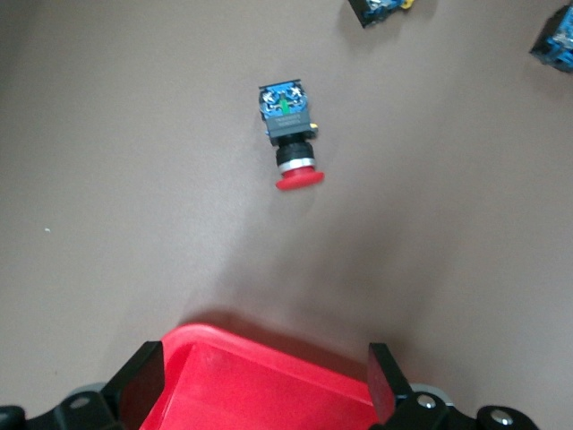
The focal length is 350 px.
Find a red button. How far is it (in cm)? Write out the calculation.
Pixel: (288, 135)
Opposite edges: (281, 82), (303, 186)
Span in pixels = √((303 - 281)² + (186 - 82)²) = 106 px
Real span ≈ 8.0 cm
Distance = focal length × real span / span in pixels = 350 × 8.0 / 106 = 26.4 cm
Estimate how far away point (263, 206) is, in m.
0.289
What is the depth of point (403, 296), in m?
0.294
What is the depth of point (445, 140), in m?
0.293
